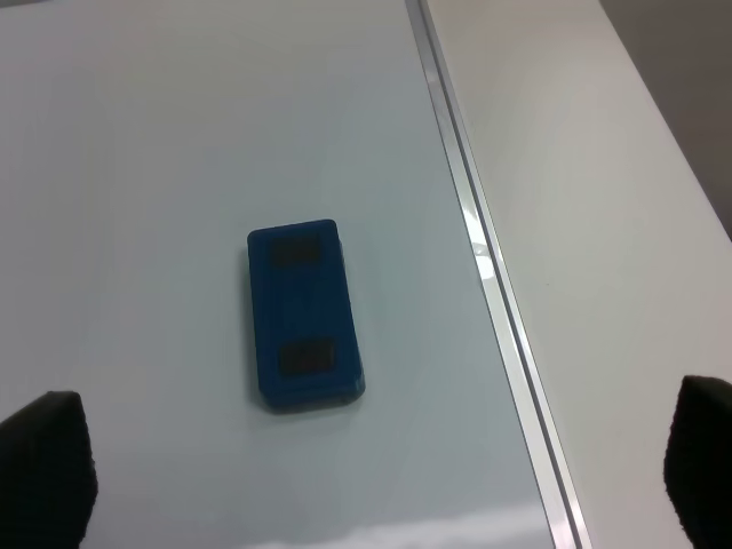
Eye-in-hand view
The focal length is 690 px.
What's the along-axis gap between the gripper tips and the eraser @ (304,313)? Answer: Approximately 0.249 m
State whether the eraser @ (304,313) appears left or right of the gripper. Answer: Left
